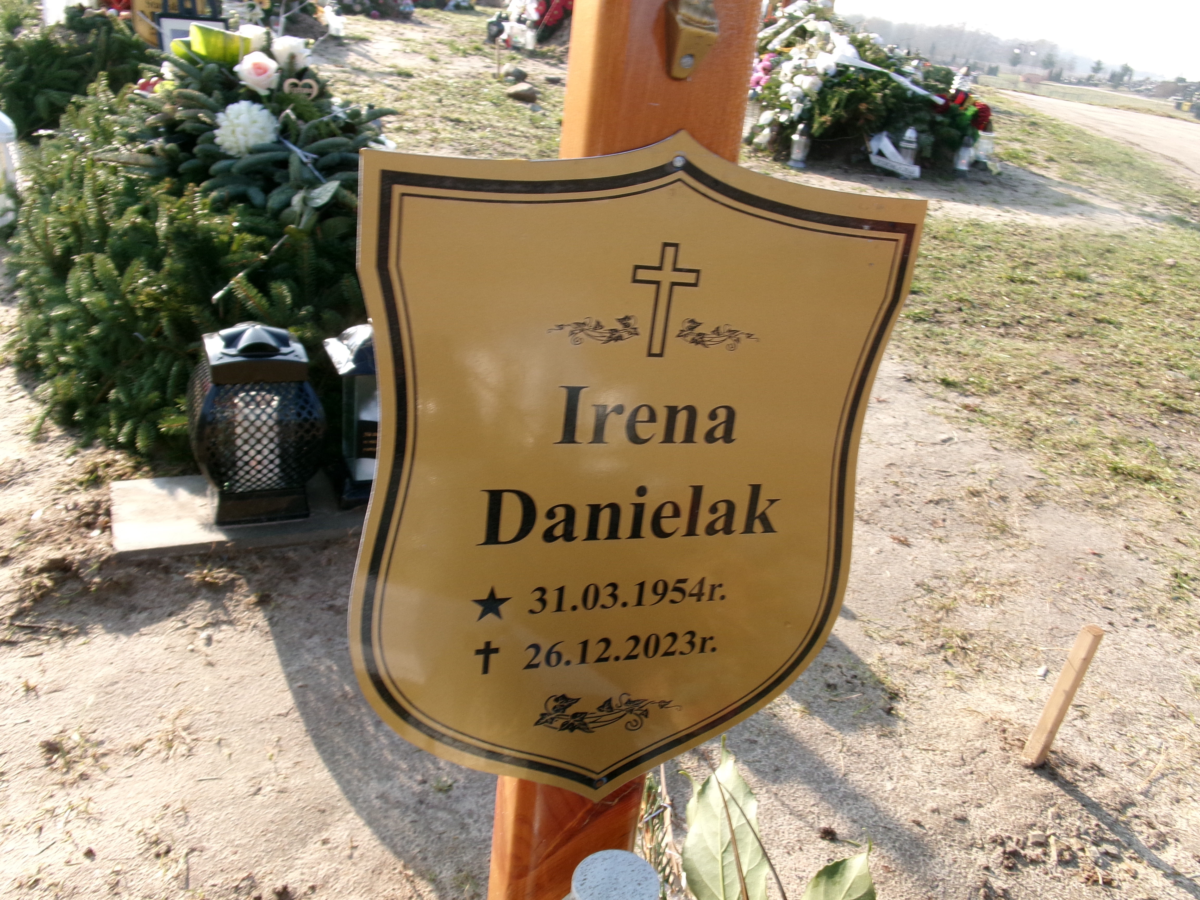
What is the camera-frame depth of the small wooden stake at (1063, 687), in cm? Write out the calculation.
Edge pixels: (1094, 624), (1028, 766)
Real size across the view ≈ 21.0 cm
Size in the image = √((1094 - 1028)² + (766 - 624)²) = 157 px
Focal length ≈ 970 px
Depth = focal length · real size / size in the image = 970 · 21.0 / 157 = 129.7 cm
